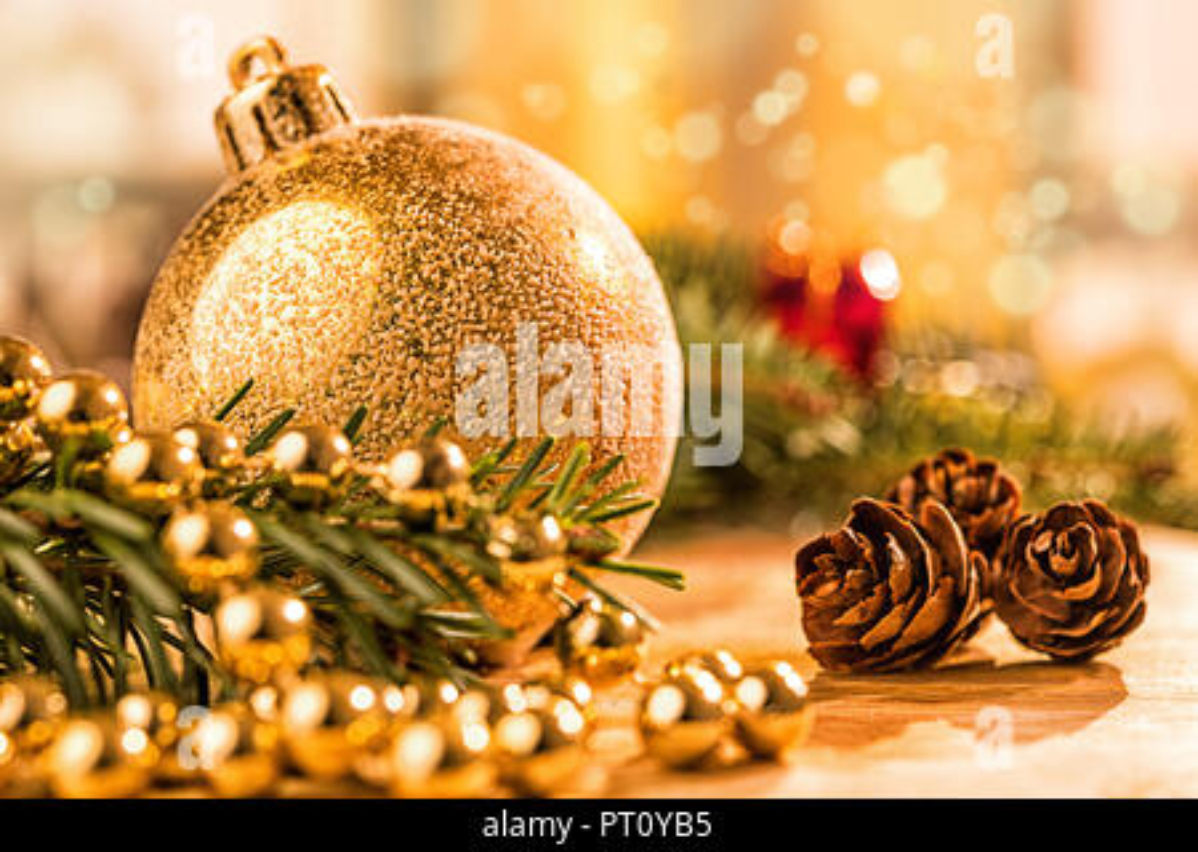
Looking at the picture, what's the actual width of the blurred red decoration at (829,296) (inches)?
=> The blurred red decoration at (829,296): about 1.1 inches.
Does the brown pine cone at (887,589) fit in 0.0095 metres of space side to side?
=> no
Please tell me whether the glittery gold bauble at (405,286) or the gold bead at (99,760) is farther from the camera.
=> That's the glittery gold bauble.
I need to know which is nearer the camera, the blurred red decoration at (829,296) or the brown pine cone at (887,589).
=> Pretty sure it's the brown pine cone.
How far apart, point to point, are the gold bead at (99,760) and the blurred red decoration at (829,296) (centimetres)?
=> roughly 22.7 centimetres
